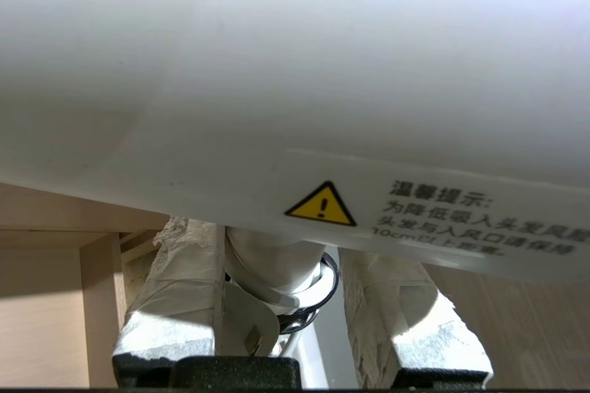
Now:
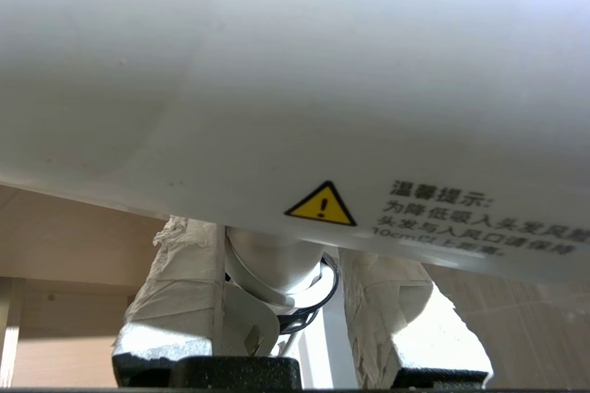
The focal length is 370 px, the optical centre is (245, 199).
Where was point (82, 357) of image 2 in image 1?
[23, 320]
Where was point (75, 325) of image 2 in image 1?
[12, 284]
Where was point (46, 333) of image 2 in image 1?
out of view
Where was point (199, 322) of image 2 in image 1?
moved
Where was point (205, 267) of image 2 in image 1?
moved
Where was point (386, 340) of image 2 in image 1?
on the gripper
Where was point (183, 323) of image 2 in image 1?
moved
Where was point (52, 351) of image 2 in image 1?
out of view
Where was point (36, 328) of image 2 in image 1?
out of view
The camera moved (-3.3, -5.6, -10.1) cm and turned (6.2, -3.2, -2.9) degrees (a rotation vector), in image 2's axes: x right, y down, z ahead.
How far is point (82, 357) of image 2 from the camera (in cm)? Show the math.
Same point in image 1: (23, 320)
Lens distortion: small
Corrected for the turn = (23, 320) rotated by (-6.2, 3.2, 2.9) degrees = (35, 350)
Shift in x = 35 - 82 = -47 px
Pixels from centre = 35 - 245 = -210 px
Depth = (focal length · move right - pixels from centre · move ahead) / shift = (370 · (-3.3) - (-210) · (-10.1)) / (-47) = (-1221 - 2121) / (-47) = -3342 / (-47) = 71.1 cm
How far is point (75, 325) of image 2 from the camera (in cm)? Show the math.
Same point in image 1: (12, 284)
Lens distortion: small
Corrected for the turn = (12, 284) rotated by (-6.2, 3.2, 2.9) degrees = (29, 312)
Shift in x = 29 - 75 = -46 px
Pixels from centre = 29 - 245 = -216 px
Depth = (focal length · move right - pixels from centre · move ahead) / shift = (370 · (-3.3) - (-216) · (-10.1)) / (-46) = (-1221 - 2181.6) / (-46) = -3402.6 / (-46) = 74.0 cm
